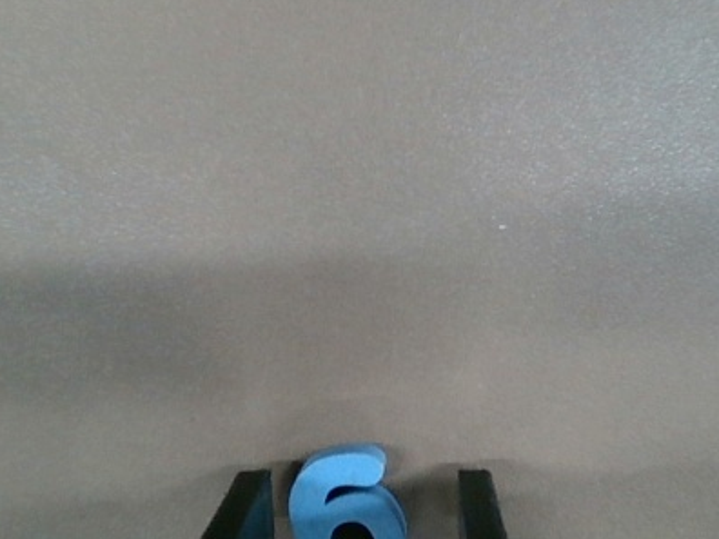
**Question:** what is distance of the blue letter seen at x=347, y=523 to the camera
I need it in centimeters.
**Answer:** 16.2 cm

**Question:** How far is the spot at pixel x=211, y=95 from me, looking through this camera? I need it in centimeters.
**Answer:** 15.9 cm

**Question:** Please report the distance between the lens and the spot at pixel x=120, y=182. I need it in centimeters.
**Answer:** 16.2 cm

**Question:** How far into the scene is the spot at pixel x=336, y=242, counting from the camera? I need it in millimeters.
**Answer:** 159 mm

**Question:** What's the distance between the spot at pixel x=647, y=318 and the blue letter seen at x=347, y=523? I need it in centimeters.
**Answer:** 8.2 cm

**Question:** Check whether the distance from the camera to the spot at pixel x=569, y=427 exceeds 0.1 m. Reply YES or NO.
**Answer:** YES

